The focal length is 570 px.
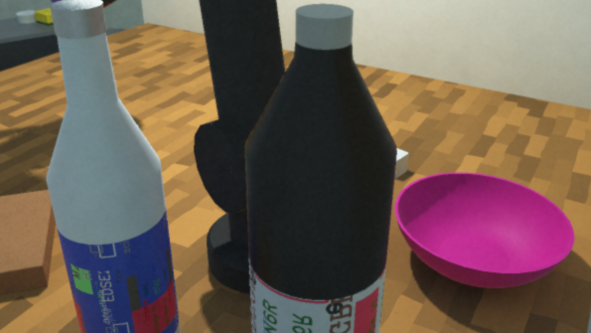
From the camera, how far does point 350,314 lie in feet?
1.119

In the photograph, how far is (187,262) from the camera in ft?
1.962

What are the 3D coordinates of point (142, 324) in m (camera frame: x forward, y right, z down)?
(0.426, -0.113, 0.116)

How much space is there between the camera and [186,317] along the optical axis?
53.1 cm

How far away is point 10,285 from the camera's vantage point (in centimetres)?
55.3

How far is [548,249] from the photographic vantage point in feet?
1.904

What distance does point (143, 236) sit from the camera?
0.394 m

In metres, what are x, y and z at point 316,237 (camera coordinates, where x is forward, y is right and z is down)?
(0.308, 0.011, 0.038)

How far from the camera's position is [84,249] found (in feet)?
1.263

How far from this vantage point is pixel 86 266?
0.393m

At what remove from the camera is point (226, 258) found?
21.63 inches

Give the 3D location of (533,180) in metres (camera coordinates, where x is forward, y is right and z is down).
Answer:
(0.744, 0.312, 0.018)
